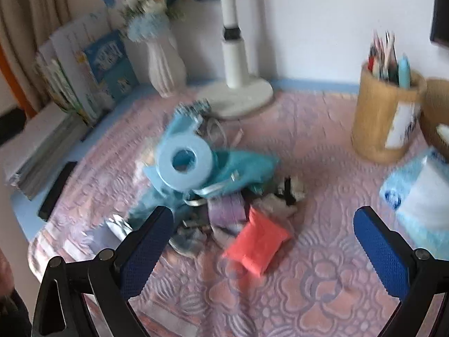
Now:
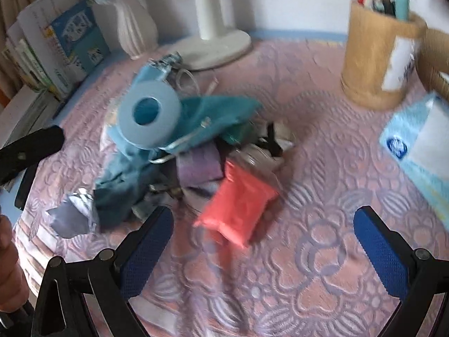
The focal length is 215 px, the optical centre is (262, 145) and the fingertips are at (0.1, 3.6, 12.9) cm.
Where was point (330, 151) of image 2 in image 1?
[336, 202]
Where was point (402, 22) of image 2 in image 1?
[404, 89]
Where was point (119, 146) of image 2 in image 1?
[155, 183]
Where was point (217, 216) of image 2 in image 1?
[240, 251]
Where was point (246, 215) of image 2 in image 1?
[263, 251]
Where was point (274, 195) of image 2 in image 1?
[287, 237]
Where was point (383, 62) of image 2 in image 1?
[386, 124]
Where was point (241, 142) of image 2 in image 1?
[262, 192]
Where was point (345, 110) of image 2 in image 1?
[352, 165]
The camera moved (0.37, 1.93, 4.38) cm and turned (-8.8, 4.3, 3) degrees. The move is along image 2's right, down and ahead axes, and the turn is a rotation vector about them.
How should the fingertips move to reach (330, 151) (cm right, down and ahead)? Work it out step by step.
In image 1: (336, 202)
Lens distortion: too large to triangulate
Estimated depth ≈ 21.0 cm
Right of the camera ≈ 6.9 cm
Down from the camera ≈ 0.6 cm
From the fingertips = (right, down, depth) - fingertips = (6.9, 0.6, 21.0) - (0.1, 3.6, 12.9) = (6.8, -3.0, 8.1) cm
Is that point where the fingertips would close? no
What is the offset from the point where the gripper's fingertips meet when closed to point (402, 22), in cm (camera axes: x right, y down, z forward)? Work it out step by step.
In image 1: (404, 89)
Lens distortion: too large to triangulate
Estimated depth ≈ 14.3 cm
Right of the camera ≈ 13.0 cm
Down from the camera ≈ -11.4 cm
From the fingertips = (right, down, depth) - fingertips = (13.0, -11.4, 14.3) - (0.1, 3.6, 12.9) = (12.9, -15.0, 1.4) cm
Is that point where the fingertips would close? no
